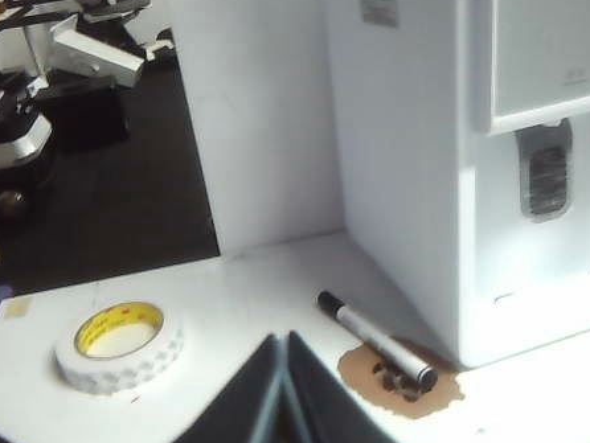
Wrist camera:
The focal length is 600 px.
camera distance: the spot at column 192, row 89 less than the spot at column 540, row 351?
No.
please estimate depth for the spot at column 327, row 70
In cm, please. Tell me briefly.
62 cm.
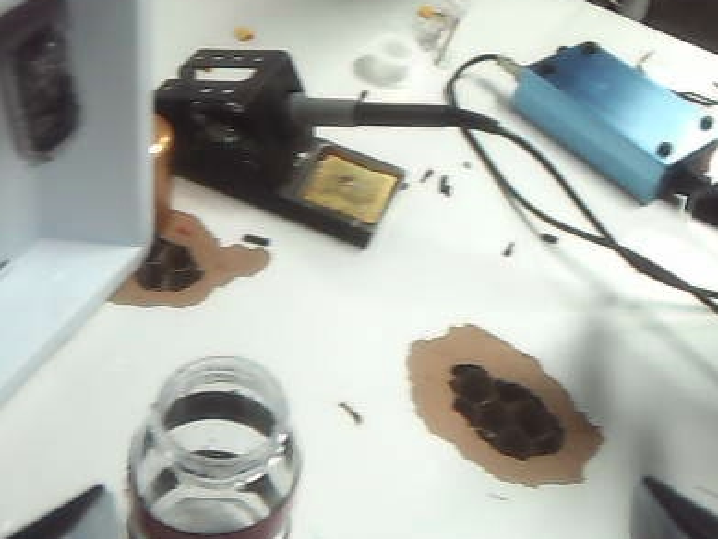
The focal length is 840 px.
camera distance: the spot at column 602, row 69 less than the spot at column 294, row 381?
No.
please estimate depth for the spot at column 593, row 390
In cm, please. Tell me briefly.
48 cm.
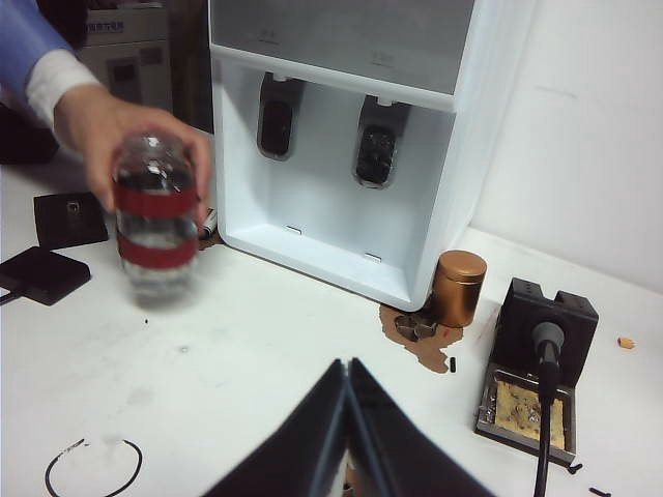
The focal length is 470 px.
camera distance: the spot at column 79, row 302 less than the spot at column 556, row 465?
No.
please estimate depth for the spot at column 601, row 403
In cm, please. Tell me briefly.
40 cm.
